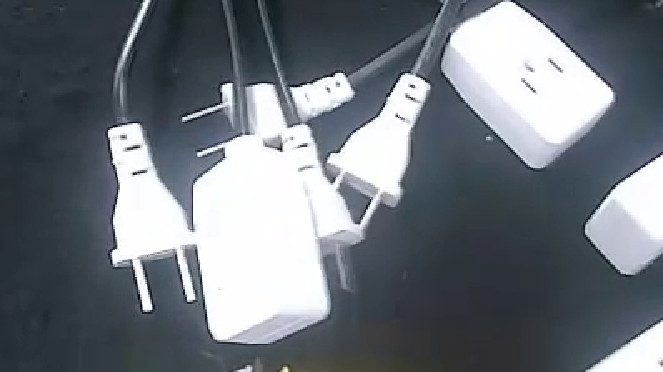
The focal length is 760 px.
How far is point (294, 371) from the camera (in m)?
0.212
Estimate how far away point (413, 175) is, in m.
0.235
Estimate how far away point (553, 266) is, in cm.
23.0
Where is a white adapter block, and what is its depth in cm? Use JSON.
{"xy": [517, 74], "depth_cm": 23.0}
